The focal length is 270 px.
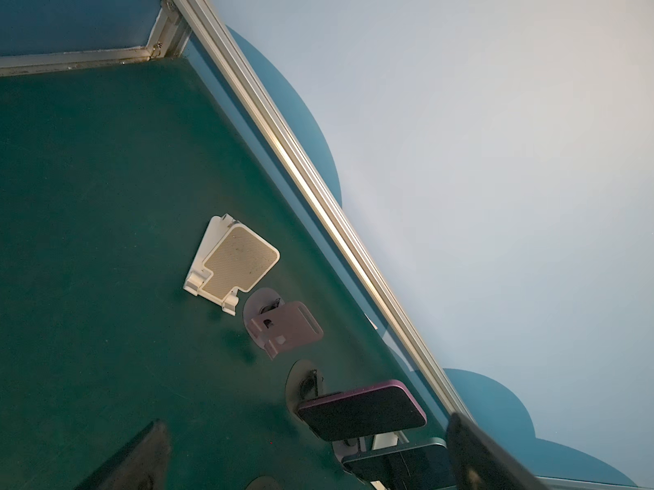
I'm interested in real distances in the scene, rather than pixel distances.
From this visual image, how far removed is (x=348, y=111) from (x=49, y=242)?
1.251ft

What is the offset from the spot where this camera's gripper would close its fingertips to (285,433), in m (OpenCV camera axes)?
(-0.047, 0.172, 0.249)

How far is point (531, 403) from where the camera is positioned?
57.5cm

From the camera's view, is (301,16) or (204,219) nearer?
(204,219)

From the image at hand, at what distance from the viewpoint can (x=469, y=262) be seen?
1.560 ft

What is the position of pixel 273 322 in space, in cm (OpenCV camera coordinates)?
(-6.8, 9.1, 32.8)

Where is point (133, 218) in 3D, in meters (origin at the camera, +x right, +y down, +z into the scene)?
(-0.214, -0.027, 0.291)

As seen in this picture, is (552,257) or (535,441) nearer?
(552,257)

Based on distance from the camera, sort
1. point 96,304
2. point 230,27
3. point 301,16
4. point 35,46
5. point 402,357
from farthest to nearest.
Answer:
point 402,357 > point 230,27 > point 301,16 > point 35,46 > point 96,304

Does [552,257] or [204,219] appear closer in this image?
[204,219]

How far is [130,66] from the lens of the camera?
0.36m

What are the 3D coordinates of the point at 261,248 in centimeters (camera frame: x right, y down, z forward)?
(-7.2, 0.6, 29.3)

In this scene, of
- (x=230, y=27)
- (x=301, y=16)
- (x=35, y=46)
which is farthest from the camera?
(x=230, y=27)

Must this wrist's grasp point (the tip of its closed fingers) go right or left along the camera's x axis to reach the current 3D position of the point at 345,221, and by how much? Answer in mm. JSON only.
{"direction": "right", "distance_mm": 37}

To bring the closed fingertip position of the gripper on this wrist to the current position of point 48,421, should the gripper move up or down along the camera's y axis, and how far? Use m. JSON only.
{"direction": "down", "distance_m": 0.067}

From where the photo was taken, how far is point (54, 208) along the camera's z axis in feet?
0.78

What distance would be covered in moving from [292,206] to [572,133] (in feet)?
1.28

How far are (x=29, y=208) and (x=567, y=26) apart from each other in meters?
0.54

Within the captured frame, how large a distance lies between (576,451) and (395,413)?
60.0 centimetres

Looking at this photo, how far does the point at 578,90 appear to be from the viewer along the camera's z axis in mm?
340

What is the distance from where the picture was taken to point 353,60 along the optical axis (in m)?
0.39

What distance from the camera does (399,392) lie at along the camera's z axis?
0.28 metres

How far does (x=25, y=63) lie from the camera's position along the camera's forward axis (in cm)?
27.1

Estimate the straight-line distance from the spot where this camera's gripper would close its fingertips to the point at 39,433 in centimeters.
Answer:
23.9

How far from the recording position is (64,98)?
282 mm

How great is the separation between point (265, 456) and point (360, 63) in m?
0.48

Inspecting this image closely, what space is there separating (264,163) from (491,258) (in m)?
0.41
